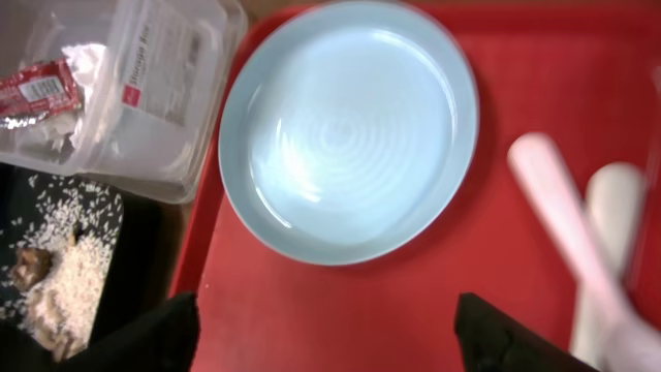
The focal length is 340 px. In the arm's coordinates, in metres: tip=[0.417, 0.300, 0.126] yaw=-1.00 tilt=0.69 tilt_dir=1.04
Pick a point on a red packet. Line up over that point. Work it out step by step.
Red packet: pixel (37, 88)
Spot straight below the gripper: (399, 272)
Error right in the image ≈ -0.330 m
Error up in the image ≈ 0.163 m
Image right, in the arm's axes = (cos(yaw), sin(yaw)) = (cos(-1.00), sin(-1.00)) = (0.540, -0.841)
Image up, in the arm's axes = (-sin(yaw), cos(yaw)) = (0.841, 0.540)
Move = error right * image right + error up * image up = -0.330 * (0.540, -0.841) + 0.163 * (0.841, 0.540) = (-0.041, 0.366) m
New position = tip + move = (0.417, 0.300) + (-0.041, 0.366) = (0.376, 0.666) m
Length of the move = sqrt((-0.041)^2 + 0.366^2) = 0.368 m
Lined up before the move (within 0.02 m)? 0.368 >= 0.02, so no
